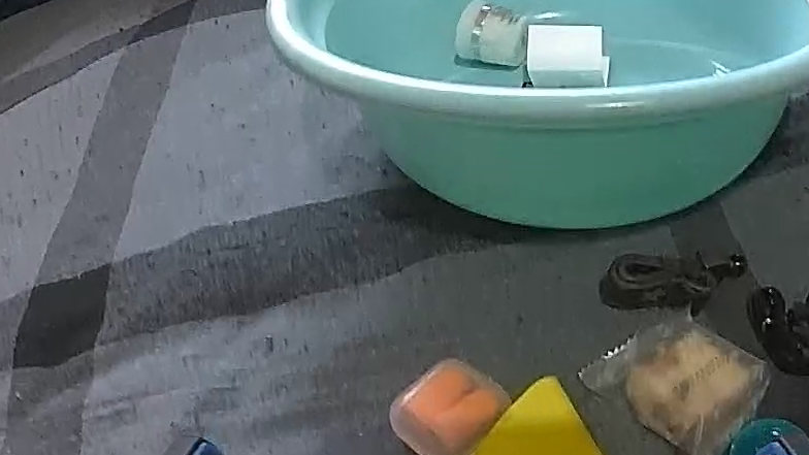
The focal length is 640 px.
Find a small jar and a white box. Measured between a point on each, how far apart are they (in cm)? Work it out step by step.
Small jar: pixel (491, 32), depth ≈ 33.8 cm
White box: pixel (565, 55), depth ≈ 31.3 cm
Offset across the image ≈ 4.3 cm
Depth offset = 33.8 - 31.3 = 2.5 cm
Total distance = sqrt(offset across the image^2 + depth offset^2) = sqrt(4.3^2 + 2.5^2) = 5.0 cm
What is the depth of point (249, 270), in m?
0.27
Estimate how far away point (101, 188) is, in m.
0.32
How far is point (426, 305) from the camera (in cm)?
24.9
